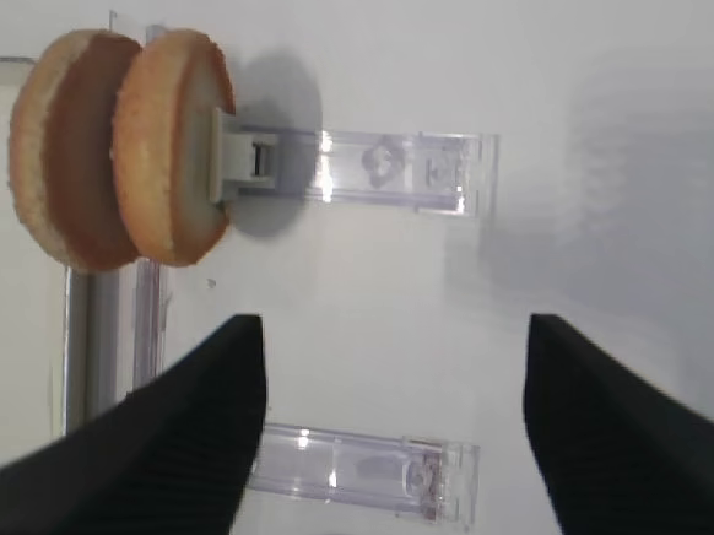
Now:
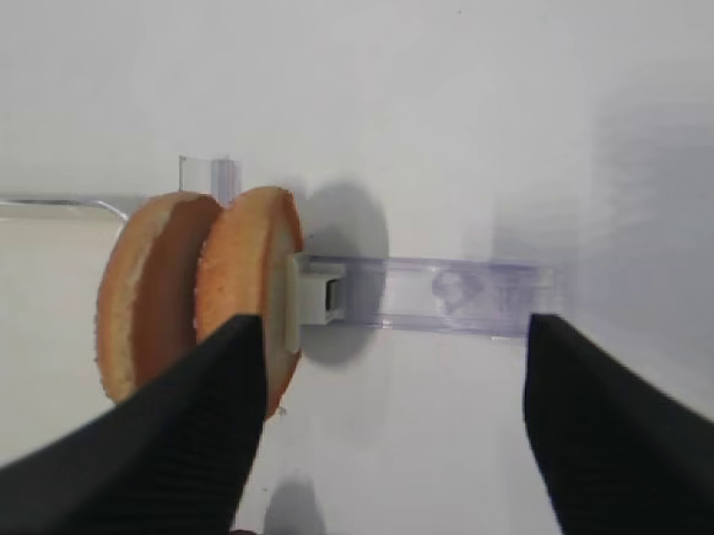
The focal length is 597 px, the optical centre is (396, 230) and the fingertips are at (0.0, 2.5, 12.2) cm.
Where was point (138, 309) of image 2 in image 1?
[51, 128]
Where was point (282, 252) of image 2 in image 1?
[208, 102]
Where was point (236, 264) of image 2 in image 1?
[151, 90]
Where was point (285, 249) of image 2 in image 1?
[211, 101]
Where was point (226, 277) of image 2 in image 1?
[141, 102]
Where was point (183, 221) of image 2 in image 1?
[103, 56]
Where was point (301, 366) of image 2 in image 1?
[230, 234]
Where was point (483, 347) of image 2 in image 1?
[410, 220]
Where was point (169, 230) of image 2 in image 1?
[88, 59]
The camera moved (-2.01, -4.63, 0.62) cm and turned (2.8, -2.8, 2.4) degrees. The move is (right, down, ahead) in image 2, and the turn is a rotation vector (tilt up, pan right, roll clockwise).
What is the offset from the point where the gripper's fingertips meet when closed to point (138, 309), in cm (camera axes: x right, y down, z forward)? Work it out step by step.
Same point in image 1: (51, 128)
Lens distortion: small
Without the rotation = (51, 128) rotated by (-2.8, 2.8, -2.4) degrees = (88, 173)
Parallax in y = 173 - 309 = -136 px
Pixels from centre = 173 - 230 = -57 px
Depth = (focal length * move down - pixels from centre * move ahead) / parallax = (597 * (-4.63) - (-57) * 0.62) / (-136) = (-2764.11 - (-35.34)) / (-136) = -2728.77 / (-136) = 20.1 cm
Right of the camera: about -8.5 cm
Down from the camera: about 2.6 cm
From the fingertips = (right, down, depth) - fingertips = (-8.5, 2.6, 20.1) - (0.0, 2.5, 12.2) = (-8.5, 0.1, 7.9) cm
Would closing now pinch that exact spot? no
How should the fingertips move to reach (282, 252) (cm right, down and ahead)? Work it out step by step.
Same point in image 1: (208, 102)
Lens distortion: small
Without the rotation = (208, 102) rotated by (-2.8, 2.8, -2.4) degrees = (237, 141)
Parallax in y = 141 - 252 = -111 px
Pixels from centre = 141 - 230 = -89 px
Depth = (focal length * move down - pixels from centre * move ahead) / parallax = (597 * (-4.63) - (-89) * 0.62) / (-111) = (-2764.11 - (-55.18)) / (-111) = -2708.93 / (-111) = 24.4 cm
Right of the camera = (x - centre x) * depth / focal length = (282 - 396) * 24.4 / 597 = -4.7 cm
Down from the camera = (y - centre y) * depth / focal length = (252 - 230) * 24.4 / 597 = 0.9 cm
From the fingertips = (right, down, depth) - fingertips = (-4.7, 0.9, 24.4) - (0.0, 2.5, 12.2) = (-4.7, -1.6, 12.2) cm
Would closing now pinch that exact spot? no
